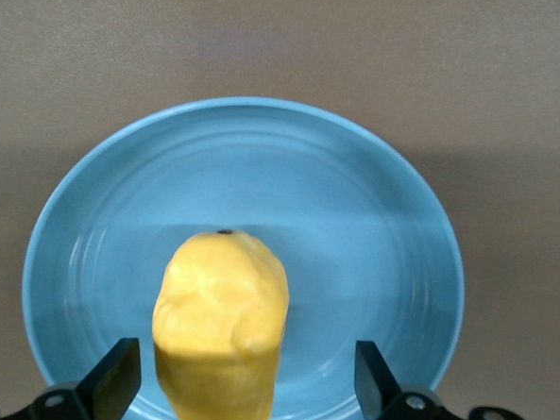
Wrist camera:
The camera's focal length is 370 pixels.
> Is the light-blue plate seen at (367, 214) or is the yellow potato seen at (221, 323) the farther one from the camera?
The light-blue plate.
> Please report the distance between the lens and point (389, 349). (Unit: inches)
7.3 inches.
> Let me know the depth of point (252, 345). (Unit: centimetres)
13.0 centimetres.
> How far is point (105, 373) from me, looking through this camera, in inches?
4.7 inches.
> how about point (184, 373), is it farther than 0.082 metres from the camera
Yes.
